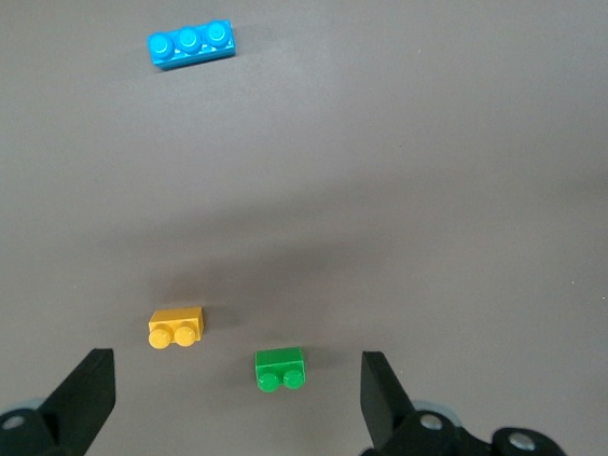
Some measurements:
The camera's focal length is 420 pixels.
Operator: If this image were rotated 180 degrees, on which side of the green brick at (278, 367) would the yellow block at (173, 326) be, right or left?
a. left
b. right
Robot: b
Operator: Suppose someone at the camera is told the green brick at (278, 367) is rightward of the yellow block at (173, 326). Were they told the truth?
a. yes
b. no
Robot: a
